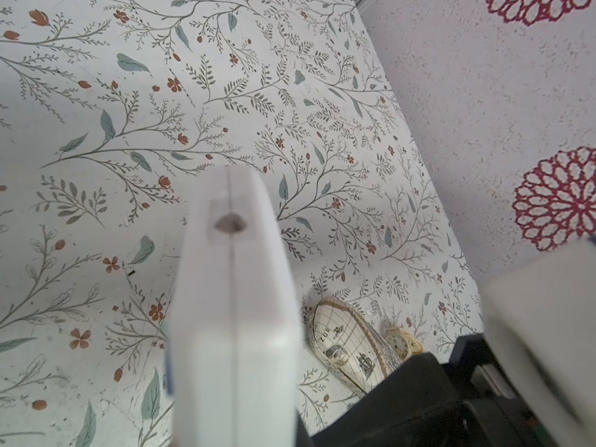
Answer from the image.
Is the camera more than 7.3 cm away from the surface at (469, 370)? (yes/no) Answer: yes
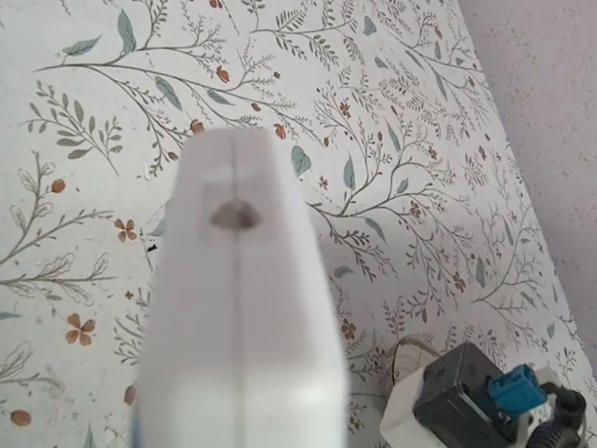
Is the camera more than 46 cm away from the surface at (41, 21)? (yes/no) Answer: no
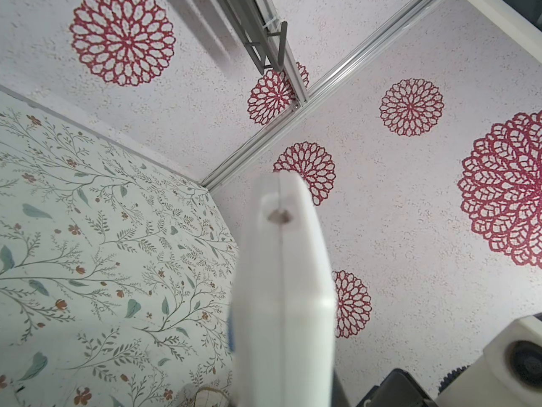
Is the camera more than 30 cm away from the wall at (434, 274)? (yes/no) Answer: yes
